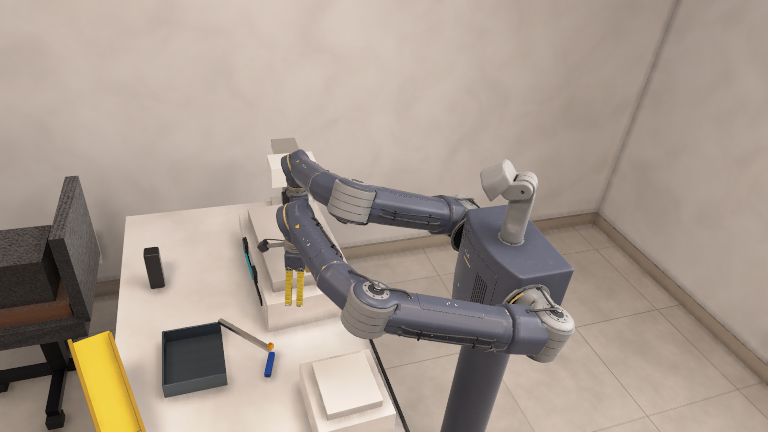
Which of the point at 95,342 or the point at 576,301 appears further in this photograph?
the point at 576,301

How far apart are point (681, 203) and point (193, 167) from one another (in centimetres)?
283.2

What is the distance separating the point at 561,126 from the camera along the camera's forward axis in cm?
337.0

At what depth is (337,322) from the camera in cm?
187.5

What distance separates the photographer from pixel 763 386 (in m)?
2.834

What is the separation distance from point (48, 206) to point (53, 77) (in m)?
0.669

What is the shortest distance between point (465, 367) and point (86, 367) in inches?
41.62

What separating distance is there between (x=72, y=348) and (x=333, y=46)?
5.842ft

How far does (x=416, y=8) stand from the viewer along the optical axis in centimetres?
262.9

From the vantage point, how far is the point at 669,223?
334.1cm

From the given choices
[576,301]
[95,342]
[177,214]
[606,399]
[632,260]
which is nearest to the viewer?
[95,342]

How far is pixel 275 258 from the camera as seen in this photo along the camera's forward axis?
1853mm

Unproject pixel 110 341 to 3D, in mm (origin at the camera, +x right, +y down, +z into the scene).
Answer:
(-726, 333, 1415)

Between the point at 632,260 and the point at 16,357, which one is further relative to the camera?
the point at 632,260

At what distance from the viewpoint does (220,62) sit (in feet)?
8.120

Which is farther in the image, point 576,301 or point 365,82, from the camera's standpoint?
point 576,301

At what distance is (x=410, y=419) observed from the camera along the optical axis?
8.180 ft

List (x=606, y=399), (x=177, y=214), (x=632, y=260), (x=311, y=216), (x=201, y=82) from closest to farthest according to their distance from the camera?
(x=311, y=216), (x=177, y=214), (x=201, y=82), (x=606, y=399), (x=632, y=260)

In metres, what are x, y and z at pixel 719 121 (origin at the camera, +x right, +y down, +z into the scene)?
(1.848, -0.521, 2.938)

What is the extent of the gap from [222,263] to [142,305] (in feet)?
1.079

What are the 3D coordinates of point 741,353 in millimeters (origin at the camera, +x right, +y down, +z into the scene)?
(1983, 763, 2959)

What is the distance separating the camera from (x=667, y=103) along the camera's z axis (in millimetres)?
3249

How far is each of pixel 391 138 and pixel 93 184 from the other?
1.545 m
